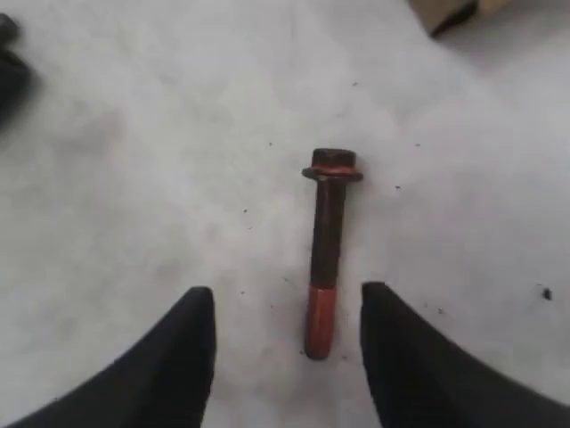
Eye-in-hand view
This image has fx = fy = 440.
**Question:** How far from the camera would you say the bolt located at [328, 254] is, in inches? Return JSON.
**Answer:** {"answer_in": 6.0}

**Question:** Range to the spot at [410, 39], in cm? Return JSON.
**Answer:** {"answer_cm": 15.5}

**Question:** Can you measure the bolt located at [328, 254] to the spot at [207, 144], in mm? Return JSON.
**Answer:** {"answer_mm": 59}

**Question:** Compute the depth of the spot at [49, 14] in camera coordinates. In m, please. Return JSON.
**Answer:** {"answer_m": 0.162}

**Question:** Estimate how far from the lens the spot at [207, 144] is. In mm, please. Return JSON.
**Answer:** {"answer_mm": 161}

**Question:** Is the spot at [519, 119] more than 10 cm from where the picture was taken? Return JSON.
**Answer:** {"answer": true}

